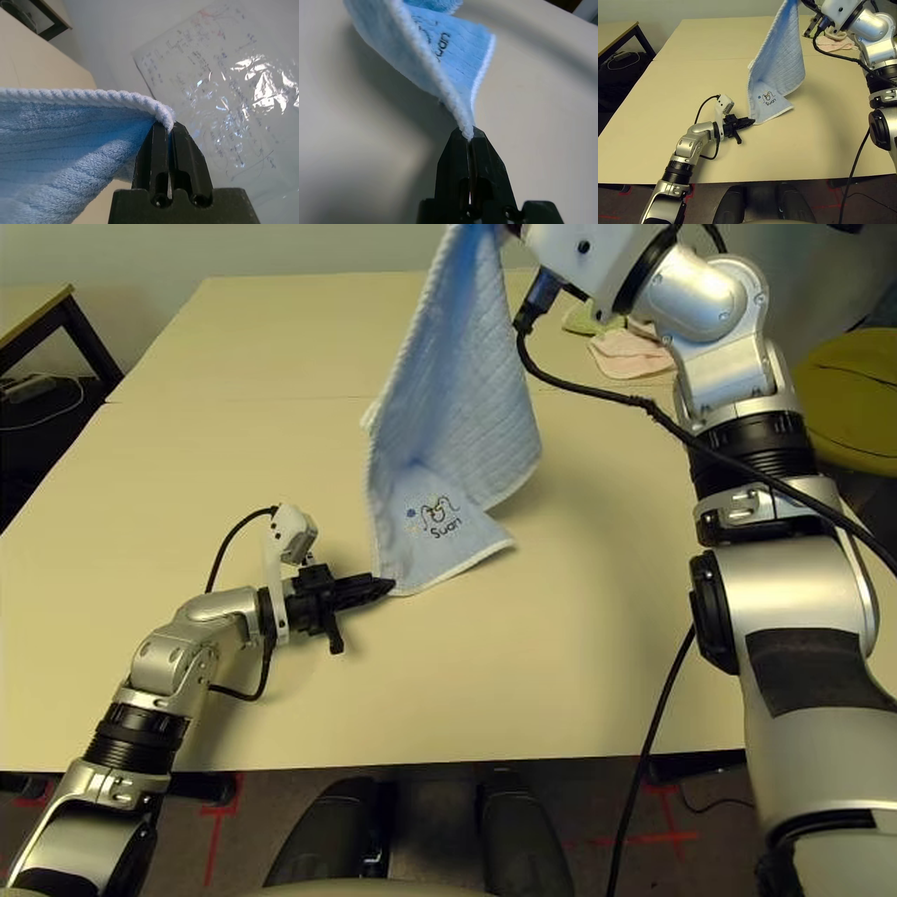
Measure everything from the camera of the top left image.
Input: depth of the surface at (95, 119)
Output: 137 millimetres.
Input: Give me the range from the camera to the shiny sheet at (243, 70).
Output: 1248 millimetres.
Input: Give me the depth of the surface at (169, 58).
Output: 1398 millimetres.
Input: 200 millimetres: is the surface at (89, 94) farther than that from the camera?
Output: No.
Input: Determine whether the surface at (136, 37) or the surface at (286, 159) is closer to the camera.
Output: The surface at (286, 159).
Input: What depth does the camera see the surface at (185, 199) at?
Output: 64 millimetres.
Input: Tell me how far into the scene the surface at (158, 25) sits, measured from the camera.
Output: 1464 millimetres.
